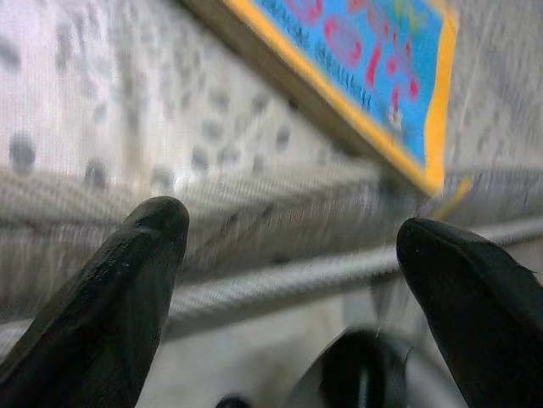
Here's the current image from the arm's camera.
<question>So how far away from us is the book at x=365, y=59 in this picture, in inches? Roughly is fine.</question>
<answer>6 in</answer>
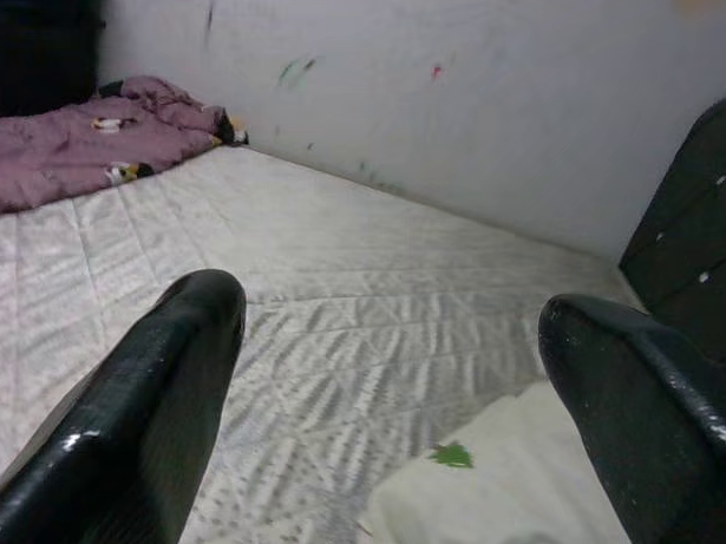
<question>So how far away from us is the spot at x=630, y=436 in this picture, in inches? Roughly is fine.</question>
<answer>3 in</answer>
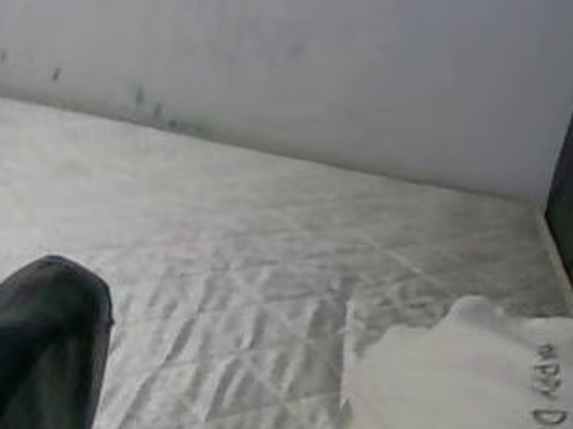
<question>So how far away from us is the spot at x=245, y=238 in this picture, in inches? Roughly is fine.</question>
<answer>44 in</answer>
